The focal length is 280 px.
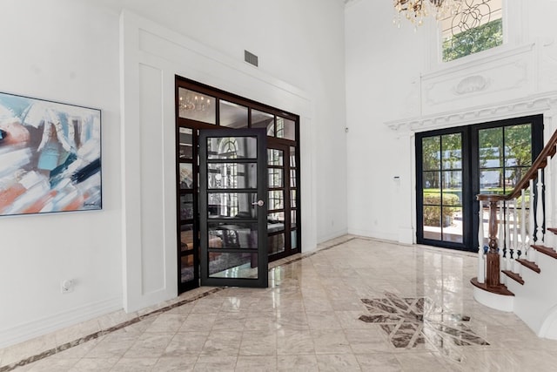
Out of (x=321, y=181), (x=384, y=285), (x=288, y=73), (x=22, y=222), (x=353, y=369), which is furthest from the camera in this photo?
(x=321, y=181)

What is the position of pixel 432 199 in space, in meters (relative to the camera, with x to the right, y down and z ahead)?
(3.30, 0.30, 6.05)

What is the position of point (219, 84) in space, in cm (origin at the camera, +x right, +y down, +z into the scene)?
(-84, -145, 402)

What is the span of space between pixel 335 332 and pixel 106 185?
109 inches

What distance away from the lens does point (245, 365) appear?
2.16 metres

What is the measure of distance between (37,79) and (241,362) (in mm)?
3041

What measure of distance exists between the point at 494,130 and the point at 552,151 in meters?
3.09

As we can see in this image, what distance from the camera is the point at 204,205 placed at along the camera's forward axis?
3.82m

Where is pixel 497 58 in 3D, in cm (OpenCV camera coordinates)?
(401, -233, 516)

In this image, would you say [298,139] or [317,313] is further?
[298,139]

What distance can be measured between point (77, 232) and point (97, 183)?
0.52 metres

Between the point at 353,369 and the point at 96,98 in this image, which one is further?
the point at 96,98

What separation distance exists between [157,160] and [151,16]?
1.71 meters

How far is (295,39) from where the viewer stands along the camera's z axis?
5.63 m

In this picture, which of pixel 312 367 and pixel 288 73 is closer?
pixel 312 367

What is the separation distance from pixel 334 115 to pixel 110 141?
5.21 m

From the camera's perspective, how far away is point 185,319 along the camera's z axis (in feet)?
9.57

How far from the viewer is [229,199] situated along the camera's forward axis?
12.8 feet

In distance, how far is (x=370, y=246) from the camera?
6102 millimetres

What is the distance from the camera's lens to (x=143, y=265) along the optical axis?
320 centimetres

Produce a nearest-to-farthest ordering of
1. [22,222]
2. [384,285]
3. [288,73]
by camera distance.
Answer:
[22,222]
[384,285]
[288,73]

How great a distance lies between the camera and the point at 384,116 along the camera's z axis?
6.70 metres

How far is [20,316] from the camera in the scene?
249 cm
